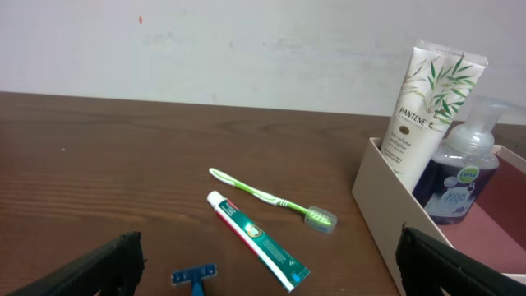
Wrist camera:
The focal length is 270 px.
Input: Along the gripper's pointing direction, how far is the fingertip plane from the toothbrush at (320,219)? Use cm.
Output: Around 17.7 centimetres to go.
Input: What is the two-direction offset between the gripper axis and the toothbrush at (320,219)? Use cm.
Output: Move the gripper 6.8 centimetres right and 14.3 centimetres down.
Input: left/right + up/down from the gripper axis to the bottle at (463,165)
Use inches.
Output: To line the gripper up with the bottle at (463,165) in its own frame, it should move 8.8 inches right and 3.0 inches down.
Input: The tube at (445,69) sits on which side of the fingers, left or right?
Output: Right, judging by the image.
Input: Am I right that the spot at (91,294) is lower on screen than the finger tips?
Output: Yes.
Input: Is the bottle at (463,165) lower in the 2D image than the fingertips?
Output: No.
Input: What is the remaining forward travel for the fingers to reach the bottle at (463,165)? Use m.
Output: I'd say 0.187 metres.
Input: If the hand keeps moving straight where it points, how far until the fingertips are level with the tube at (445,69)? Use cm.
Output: Around 18.4 centimetres forward.
